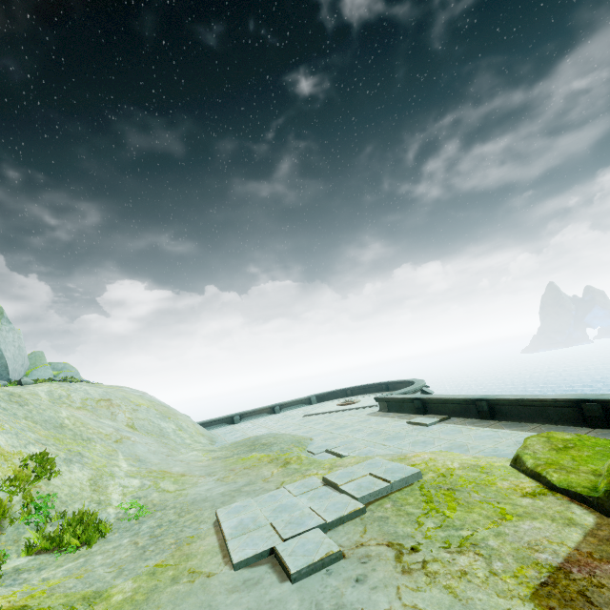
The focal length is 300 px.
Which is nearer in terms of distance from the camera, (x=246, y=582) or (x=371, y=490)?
(x=246, y=582)

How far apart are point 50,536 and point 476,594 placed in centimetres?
789

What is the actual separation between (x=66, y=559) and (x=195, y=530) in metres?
2.33

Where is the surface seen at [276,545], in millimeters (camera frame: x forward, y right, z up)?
(4812, -444, -3797)

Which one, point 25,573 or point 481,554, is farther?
point 25,573

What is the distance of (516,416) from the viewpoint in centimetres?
1133

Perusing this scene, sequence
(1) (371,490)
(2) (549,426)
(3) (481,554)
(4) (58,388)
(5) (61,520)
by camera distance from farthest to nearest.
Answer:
(4) (58,388) > (2) (549,426) > (5) (61,520) > (1) (371,490) > (3) (481,554)

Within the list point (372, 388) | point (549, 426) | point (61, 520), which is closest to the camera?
point (61, 520)

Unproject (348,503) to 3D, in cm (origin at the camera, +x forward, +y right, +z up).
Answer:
(575, 82, -375)

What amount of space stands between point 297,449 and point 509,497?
848cm

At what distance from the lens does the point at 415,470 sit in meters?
6.45

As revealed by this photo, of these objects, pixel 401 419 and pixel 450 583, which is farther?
pixel 401 419

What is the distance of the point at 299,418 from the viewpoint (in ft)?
72.7

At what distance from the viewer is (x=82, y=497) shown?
25.5 feet

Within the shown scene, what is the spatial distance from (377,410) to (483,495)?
570 inches

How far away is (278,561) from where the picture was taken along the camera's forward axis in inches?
181

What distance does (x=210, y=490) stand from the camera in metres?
8.48

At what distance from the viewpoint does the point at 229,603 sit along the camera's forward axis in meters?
3.99

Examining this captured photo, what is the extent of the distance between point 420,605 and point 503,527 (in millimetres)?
1877

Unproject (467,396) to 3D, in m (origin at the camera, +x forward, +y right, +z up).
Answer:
(13.19, 7.03, -3.98)

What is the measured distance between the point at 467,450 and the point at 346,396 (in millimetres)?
21155

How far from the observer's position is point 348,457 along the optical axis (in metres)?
9.20

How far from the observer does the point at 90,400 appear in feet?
53.0
